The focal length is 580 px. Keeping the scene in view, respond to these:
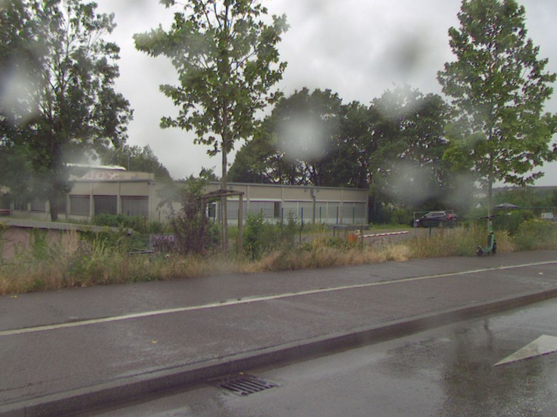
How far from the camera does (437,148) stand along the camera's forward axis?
6366 cm

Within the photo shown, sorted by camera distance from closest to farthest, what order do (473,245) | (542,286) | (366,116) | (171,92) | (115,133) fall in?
1. (542,286)
2. (171,92)
3. (473,245)
4. (115,133)
5. (366,116)

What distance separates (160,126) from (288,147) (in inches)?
2547

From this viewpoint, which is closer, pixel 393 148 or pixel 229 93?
pixel 229 93

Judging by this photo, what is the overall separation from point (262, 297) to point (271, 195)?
47870mm

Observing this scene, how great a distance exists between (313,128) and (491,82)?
52.7m

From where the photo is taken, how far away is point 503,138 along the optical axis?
20.2m

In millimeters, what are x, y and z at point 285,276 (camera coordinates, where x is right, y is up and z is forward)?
(102, -1200, 10808)

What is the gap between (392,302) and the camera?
8885 mm

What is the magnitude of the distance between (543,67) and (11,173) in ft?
81.7

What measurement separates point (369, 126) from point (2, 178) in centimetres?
5332

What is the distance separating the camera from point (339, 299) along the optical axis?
8.77 meters

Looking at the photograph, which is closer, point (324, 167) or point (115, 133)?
point (115, 133)

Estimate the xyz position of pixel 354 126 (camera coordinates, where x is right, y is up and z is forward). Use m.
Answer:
(8.90, 9.52, 71.10)

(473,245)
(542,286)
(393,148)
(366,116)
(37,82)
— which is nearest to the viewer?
(542,286)

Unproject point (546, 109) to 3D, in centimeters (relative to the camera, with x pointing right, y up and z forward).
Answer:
(936, 339, 2187)

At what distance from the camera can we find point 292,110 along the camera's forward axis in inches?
3004

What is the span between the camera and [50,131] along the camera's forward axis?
3326 centimetres

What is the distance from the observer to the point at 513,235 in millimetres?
20699

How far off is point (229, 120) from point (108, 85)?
26.0 m

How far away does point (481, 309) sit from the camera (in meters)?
9.21

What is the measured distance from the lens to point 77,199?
54.9 metres

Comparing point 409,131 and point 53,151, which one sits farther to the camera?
point 409,131
